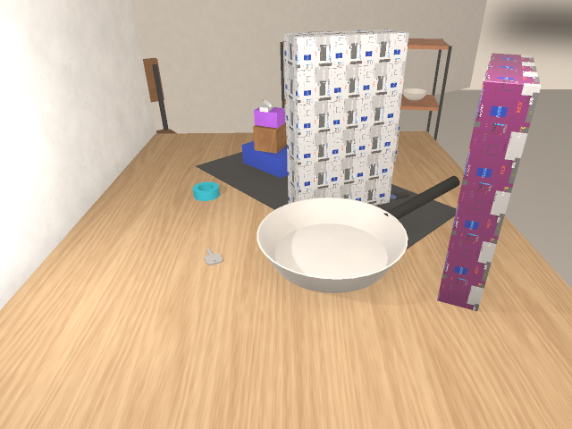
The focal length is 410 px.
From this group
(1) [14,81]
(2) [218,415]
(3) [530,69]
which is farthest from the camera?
(1) [14,81]

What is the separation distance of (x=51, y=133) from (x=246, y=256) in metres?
0.390

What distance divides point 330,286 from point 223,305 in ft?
0.498

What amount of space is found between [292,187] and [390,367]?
1.278 feet

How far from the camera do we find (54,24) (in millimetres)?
727

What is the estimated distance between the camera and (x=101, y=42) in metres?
0.898

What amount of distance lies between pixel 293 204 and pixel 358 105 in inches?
8.15

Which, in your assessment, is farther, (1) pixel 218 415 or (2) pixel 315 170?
(2) pixel 315 170

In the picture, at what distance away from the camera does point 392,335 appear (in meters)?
0.516

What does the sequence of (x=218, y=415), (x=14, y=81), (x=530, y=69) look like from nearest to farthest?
(x=218, y=415) < (x=530, y=69) < (x=14, y=81)

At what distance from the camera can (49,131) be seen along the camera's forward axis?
27.77 inches

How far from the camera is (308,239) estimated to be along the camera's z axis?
70.4 centimetres

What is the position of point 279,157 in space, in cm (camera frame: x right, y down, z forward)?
(-1.4, -12.9, 92.1)

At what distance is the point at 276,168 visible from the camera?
0.936 metres

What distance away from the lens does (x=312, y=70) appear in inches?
25.19

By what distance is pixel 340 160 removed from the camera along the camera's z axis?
0.735m

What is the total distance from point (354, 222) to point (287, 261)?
161 millimetres

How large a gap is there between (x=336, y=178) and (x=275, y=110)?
0.267 m

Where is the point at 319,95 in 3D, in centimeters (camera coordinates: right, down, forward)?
(5.5, -19.6, 66.3)

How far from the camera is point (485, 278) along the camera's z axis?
51.8 cm

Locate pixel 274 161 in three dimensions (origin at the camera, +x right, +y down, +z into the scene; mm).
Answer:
(-25, -122, 931)
